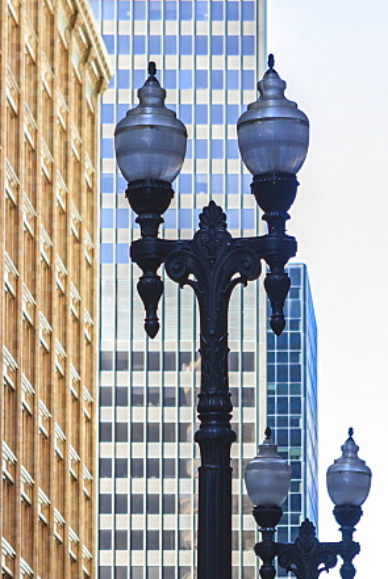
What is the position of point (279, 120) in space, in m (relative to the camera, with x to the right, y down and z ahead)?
(0.60, -1.20, 15.14)

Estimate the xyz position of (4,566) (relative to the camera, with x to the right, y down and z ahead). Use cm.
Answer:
(-686, 1005, 7708)

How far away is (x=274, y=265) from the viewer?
1520 centimetres

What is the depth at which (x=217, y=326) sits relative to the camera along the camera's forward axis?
605 inches

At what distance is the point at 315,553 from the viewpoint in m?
24.6

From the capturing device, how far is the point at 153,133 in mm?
15313

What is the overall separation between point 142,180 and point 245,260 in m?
1.01

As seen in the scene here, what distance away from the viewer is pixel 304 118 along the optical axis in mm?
15326

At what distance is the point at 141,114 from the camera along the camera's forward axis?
15.5 meters

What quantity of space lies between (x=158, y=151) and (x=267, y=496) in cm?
599

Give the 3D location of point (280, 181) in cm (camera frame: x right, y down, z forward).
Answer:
(61, -76, 1517)

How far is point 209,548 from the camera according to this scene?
47.8 feet

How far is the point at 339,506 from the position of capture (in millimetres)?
22925

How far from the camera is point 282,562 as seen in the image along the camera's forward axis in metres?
24.1

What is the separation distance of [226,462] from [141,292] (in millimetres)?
2058
